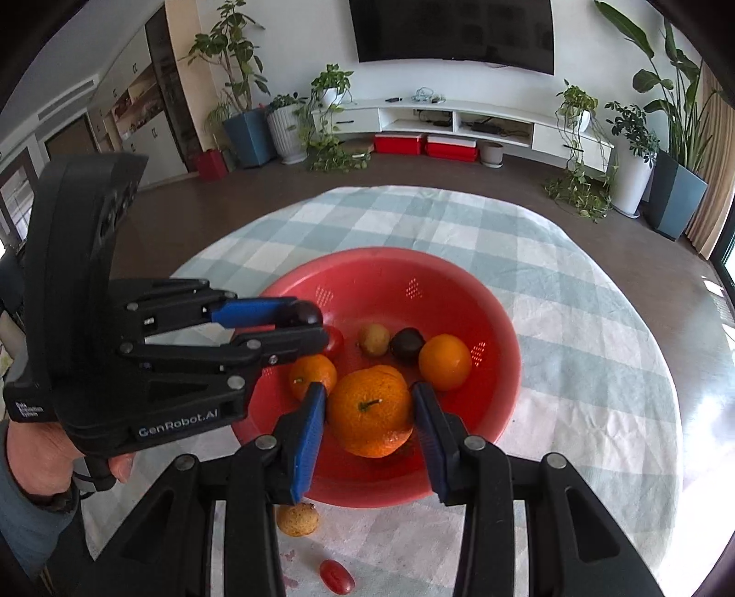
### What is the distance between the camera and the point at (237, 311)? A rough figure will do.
16 cm

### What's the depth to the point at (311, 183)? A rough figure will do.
165 cm

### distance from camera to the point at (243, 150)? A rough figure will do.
198 cm

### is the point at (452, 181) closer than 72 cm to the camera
Nope

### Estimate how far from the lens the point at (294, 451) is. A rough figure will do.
7 cm

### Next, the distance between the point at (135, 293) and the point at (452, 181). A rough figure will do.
166 cm

